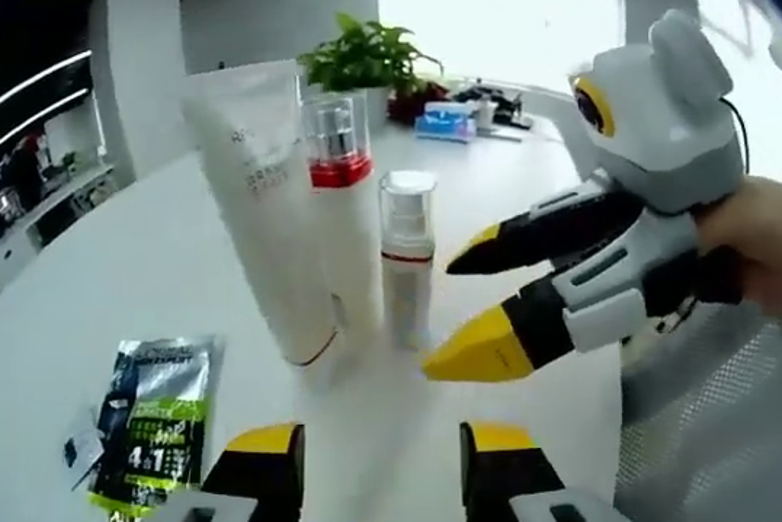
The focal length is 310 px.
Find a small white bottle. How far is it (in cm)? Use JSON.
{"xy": [406, 191], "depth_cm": 14.5}
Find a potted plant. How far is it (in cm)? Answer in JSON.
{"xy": [369, 55], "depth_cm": 66.5}
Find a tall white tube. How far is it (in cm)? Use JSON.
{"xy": [242, 111], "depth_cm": 8.8}
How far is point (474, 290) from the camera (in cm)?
26.4
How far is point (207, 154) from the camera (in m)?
0.088
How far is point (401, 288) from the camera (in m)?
0.176
